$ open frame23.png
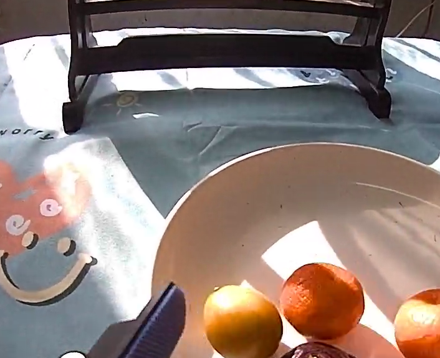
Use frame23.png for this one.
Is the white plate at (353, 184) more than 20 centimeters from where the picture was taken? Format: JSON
{"answer": true}
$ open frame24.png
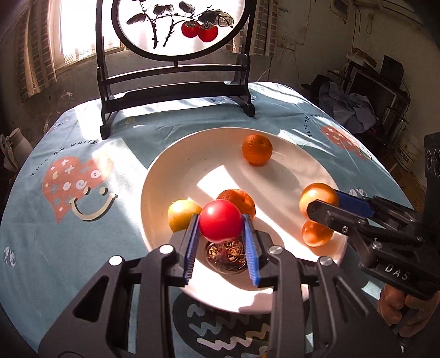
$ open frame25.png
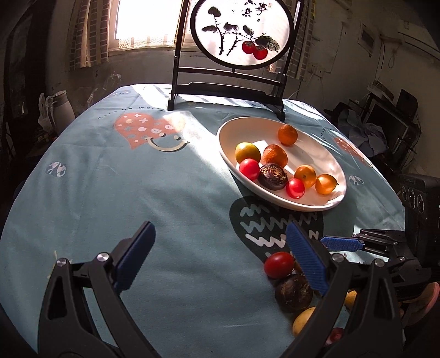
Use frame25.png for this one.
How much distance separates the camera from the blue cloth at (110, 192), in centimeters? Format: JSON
{"answer_cm": 18.9}
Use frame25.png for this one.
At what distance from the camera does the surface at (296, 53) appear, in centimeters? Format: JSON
{"answer_cm": 77.6}
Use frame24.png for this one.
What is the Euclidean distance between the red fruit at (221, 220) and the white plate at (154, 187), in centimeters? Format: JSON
{"answer_cm": 11.2}
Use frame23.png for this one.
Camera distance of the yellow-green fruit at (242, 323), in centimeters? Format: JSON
{"answer_cm": 17.3}
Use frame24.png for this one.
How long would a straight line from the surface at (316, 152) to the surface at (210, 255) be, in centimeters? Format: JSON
{"answer_cm": 27.1}
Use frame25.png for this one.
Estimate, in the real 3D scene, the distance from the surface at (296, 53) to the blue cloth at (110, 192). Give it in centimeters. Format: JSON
{"answer_cm": 115.6}
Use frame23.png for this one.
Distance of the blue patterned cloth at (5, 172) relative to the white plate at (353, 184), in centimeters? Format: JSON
{"answer_cm": 29.8}
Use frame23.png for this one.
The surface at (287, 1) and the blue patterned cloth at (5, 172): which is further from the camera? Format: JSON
{"answer": "surface at (287, 1)"}
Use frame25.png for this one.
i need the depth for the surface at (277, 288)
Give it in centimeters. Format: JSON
{"answer_cm": 13.1}
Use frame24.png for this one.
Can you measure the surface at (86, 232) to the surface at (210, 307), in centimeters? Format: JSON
{"answer_cm": 16.7}
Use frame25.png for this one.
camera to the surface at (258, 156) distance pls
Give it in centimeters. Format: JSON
{"answer_cm": 25.1}
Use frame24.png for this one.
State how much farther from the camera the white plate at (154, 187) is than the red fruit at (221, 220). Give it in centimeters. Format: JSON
{"answer_cm": 8.1}
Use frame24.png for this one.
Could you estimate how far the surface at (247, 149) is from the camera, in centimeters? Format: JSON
{"answer_cm": 23.7}
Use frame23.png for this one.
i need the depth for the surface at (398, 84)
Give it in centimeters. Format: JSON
{"answer_cm": 46.1}
